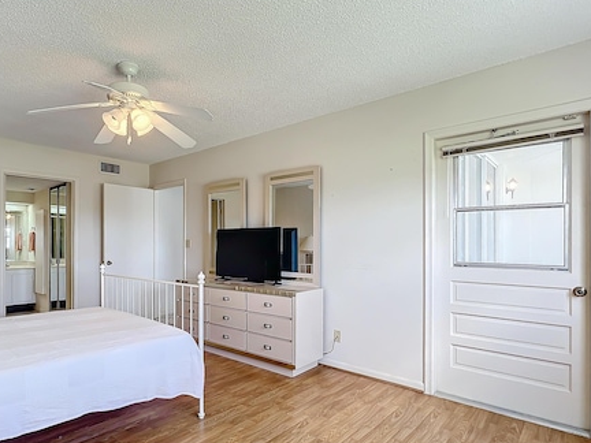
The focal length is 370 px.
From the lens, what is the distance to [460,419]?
264cm

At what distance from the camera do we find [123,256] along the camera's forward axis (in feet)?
15.6

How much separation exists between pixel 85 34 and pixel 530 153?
2957mm

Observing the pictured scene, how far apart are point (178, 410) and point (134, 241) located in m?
2.99

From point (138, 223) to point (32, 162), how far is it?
1.49 meters

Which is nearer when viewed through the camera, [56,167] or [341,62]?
[341,62]

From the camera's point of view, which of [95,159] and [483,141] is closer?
[483,141]

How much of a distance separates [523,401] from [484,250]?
1052 mm

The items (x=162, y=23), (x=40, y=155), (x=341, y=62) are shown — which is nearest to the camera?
(x=162, y=23)

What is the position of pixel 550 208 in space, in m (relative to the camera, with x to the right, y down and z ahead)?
(1.65, -0.07, 2.73)

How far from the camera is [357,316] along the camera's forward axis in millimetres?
3400

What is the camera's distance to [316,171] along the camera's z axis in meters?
3.67

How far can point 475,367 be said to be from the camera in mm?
2898

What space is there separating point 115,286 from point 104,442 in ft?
9.18

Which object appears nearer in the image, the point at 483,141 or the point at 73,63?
the point at 73,63

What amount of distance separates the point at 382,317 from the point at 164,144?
3.11 m

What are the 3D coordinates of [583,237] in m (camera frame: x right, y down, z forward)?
(1.77, 0.11, 2.61)

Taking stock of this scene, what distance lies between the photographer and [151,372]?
2.10m

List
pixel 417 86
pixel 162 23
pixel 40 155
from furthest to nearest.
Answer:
pixel 40 155 → pixel 417 86 → pixel 162 23

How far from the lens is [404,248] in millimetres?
3173

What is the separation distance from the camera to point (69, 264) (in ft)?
14.6

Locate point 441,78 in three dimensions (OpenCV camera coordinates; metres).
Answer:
(1.05, -1.05, 3.01)

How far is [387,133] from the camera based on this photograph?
10.9 feet
